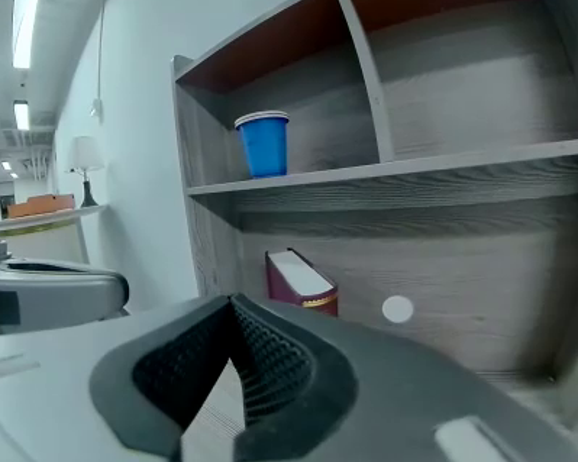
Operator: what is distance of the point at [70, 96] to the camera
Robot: Roughly 123.3 centimeters.
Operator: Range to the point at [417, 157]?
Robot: 28.9 centimeters from the camera.
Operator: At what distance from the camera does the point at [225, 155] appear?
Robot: Estimated at 41.9 centimeters.
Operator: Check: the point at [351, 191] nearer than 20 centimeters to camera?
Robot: nope
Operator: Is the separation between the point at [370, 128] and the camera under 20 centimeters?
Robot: nope
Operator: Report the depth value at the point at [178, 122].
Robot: The point at [178, 122] sits about 31.5 centimeters away.
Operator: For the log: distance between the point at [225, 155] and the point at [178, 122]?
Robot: 12.3 centimeters or so.
